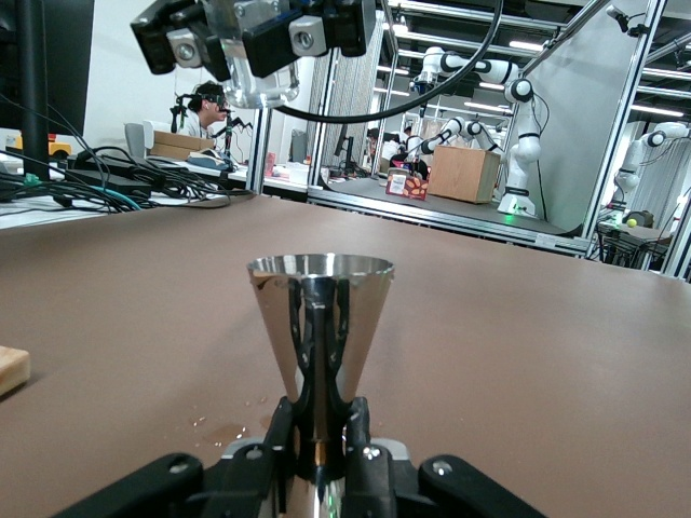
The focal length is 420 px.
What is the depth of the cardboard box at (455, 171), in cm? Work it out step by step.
Physical size ~ 41.1 cm
Opposite edges: (432, 167), (494, 180)
Size in the image = sqrt((494 - 432)**2 + (180 - 167)**2) = 63 px
Distance = focal length * physical size / size in the image = 420 * 41.1 / 63 = 274.0 cm
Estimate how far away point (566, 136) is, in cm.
222.4
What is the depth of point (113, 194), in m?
0.78
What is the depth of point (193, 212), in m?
0.86
